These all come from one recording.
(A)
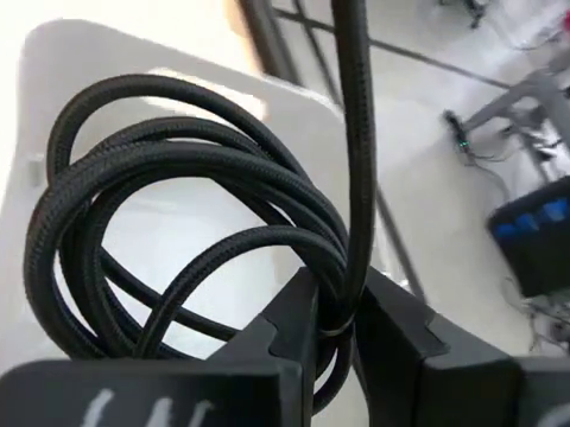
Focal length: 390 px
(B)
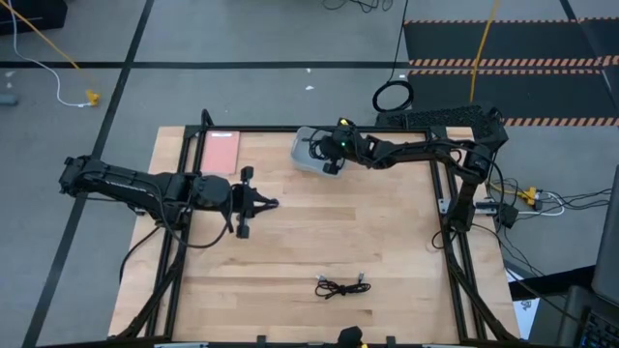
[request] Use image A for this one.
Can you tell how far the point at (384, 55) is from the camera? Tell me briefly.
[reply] It's 2.33 m away.
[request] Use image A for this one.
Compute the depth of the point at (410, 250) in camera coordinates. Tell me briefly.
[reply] The point at (410, 250) sits about 1.69 m away.
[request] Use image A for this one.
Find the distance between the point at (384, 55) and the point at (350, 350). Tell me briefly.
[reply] Somewhere around 2.52 m.
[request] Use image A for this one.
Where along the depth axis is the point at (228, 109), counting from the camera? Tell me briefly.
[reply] 0.10 m or so.
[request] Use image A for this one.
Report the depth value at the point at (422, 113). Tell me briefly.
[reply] Roughly 2.28 m from the viewpoint.
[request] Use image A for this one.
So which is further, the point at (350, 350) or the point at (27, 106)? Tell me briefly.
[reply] The point at (27, 106) lies farther out.
